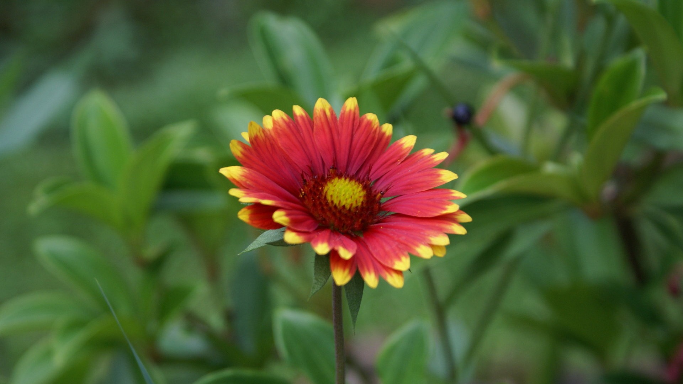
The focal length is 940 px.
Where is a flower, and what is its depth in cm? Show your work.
Location: (345, 190)
Edges: (230, 143), (464, 233)
Apparent size = √((464 − 230)² + (233 − 143)²) = 251 px
Actual size ≈ 6.4 cm
Depth = focal length × actual size ÷ apparent size = 940 × 6.4 ÷ 251 = 24.0 cm
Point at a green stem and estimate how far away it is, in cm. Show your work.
Location: (492, 307)
Edges: (464, 363), (518, 257)
Apparent size = √((518 − 464)² + (363 − 257)²) = 119 px
Actual size ≈ 4.5 cm
Depth = focal length × actual size ÷ apparent size = 940 × 4.5 ÷ 119 = 35.5 cm
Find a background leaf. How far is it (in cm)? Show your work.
Location: (151, 171)
Edges: (130, 229), (177, 123)
Apparent size = √((177 − 130)² + (229 − 123)²) = 116 px
Actual size ≈ 4.4 cm
Depth = focal length × actual size ÷ apparent size = 940 × 4.4 ÷ 116 = 35.7 cm
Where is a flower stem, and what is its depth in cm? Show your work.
Location: (339, 335)
Edges: (333, 281), (341, 383)
Apparent size = √((341 − 333)² + (383 − 281)²) = 102 px
Actual size ≈ 2.5 cm
Depth = focal length × actual size ÷ apparent size = 940 × 2.5 ÷ 102 = 23.0 cm
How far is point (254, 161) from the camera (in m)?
0.23
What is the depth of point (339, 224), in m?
0.24
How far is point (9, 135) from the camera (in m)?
0.42
